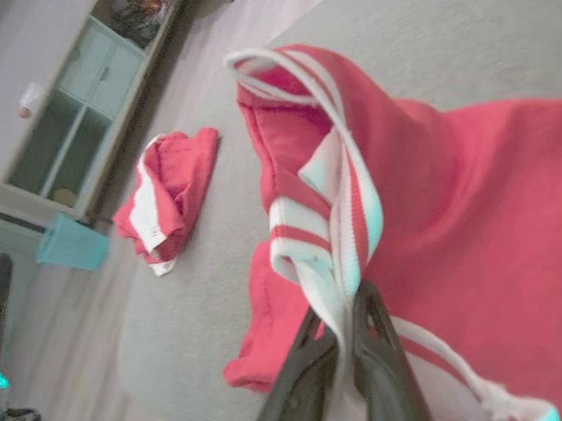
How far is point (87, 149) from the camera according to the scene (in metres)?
2.280

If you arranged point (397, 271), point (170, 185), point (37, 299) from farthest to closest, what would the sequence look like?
point (37, 299) > point (170, 185) > point (397, 271)

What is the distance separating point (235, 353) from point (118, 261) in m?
1.640

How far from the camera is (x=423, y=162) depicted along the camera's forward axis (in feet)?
0.428

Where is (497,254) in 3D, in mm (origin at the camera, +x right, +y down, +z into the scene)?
(83, 17, 130)

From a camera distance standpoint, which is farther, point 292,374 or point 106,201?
point 106,201

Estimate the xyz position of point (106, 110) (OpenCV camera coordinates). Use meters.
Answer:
(-0.938, -0.541, 2.195)

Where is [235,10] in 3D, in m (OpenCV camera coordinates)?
(-0.229, -1.037, 2.013)

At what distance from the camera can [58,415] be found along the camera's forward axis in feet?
5.435

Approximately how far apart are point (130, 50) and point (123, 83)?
0.656 feet

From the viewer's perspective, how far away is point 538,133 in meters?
0.128

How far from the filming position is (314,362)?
0.075m

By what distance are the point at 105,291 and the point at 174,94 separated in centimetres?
114.8

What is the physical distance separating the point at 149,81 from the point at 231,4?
0.995 metres

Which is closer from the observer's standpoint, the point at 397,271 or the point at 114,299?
the point at 397,271

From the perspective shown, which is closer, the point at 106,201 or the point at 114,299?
the point at 114,299

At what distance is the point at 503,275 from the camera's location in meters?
0.126

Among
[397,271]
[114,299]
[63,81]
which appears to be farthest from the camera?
[63,81]

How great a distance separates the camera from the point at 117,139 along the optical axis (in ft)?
7.316

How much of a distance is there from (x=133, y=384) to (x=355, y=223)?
0.457 metres

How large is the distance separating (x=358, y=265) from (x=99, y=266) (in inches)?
81.93

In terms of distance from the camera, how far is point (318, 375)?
0.073m

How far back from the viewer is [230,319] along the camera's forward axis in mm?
326
